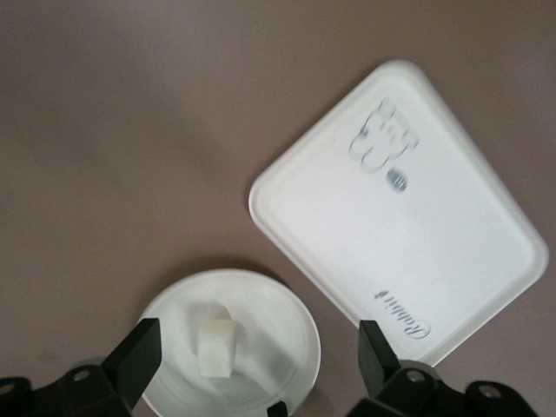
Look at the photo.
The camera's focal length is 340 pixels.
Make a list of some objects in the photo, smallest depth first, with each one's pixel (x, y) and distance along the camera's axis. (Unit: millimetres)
white rectangular plastic box: [387, 204]; 361 mm
white round lid: [278, 353]; 386 mm

